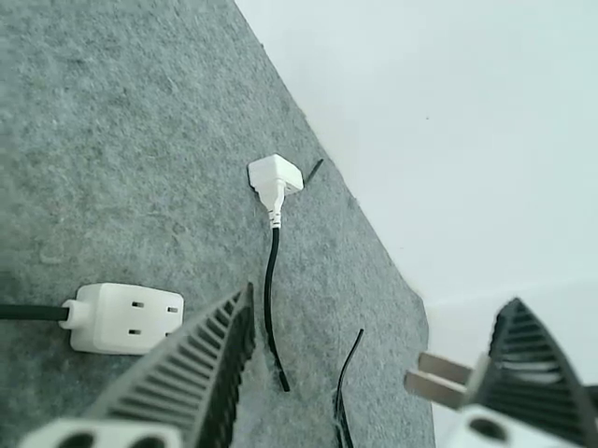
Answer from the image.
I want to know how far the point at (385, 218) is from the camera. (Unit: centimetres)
About 62.9 centimetres from the camera.
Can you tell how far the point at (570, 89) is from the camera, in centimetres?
Somewhere near 44.0 centimetres.
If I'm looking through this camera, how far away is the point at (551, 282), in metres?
It's 0.686 metres away.
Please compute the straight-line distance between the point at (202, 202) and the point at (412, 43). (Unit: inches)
Around 11.1 inches.
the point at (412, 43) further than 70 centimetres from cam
no
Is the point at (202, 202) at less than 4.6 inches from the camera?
no
